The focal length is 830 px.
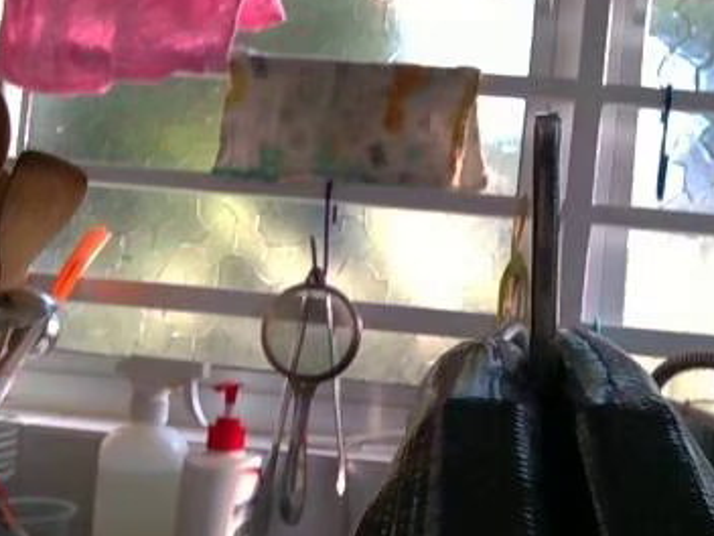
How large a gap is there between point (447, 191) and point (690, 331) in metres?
0.242

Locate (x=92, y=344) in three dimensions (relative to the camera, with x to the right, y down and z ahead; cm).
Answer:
(-22.4, 6.6, 73.1)

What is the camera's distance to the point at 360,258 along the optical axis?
705 mm

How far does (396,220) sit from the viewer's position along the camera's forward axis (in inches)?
27.50

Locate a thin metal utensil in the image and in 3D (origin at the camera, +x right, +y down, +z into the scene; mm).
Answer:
(542, 212), at (22, -7, 95)

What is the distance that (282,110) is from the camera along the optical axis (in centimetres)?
71.0

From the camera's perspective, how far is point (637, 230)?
658mm

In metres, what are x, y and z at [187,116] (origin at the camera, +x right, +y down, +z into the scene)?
(-0.150, -0.136, 0.772)

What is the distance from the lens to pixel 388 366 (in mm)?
732

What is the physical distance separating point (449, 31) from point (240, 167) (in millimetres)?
219

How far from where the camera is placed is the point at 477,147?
2.268 feet

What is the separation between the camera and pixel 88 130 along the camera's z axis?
799 millimetres

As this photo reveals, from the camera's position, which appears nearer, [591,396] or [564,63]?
[591,396]

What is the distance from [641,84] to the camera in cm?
67.6

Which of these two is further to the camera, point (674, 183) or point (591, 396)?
point (674, 183)

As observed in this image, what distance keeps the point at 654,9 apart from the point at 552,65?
0.329 ft

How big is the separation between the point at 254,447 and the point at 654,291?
0.358m
